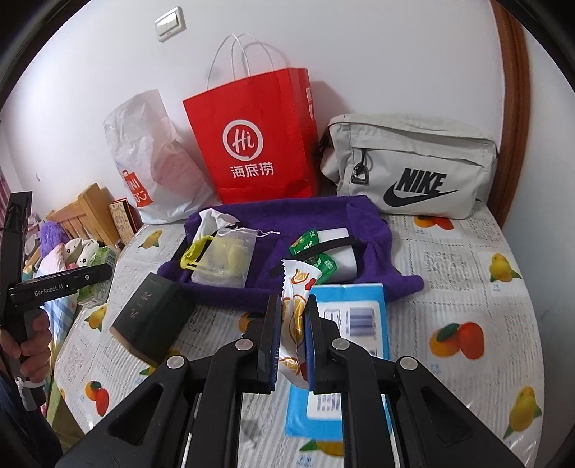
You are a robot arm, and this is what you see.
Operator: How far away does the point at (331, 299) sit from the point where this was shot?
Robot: 219 millimetres.
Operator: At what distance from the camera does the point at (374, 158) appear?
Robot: 341 millimetres.
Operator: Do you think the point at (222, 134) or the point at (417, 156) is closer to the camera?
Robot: The point at (417, 156).
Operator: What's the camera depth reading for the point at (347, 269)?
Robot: 281 millimetres.
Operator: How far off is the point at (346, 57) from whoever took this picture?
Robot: 322 millimetres.
